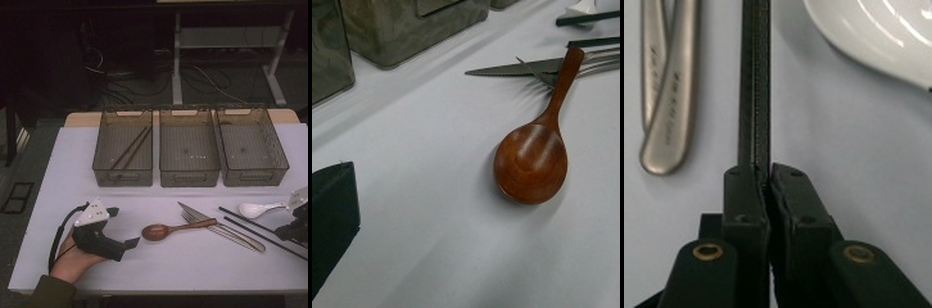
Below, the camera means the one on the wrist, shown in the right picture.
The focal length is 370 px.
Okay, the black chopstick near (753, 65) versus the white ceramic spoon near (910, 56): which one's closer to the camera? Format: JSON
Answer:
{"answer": "black chopstick"}
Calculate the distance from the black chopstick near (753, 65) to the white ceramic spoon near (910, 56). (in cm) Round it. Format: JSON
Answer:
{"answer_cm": 6}
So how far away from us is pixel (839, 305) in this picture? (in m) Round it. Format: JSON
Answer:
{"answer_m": 0.06}
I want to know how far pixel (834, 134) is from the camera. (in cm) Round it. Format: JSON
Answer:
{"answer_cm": 14}
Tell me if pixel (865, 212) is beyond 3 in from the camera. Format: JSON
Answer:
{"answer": true}
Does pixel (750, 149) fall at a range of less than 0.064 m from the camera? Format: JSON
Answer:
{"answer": false}
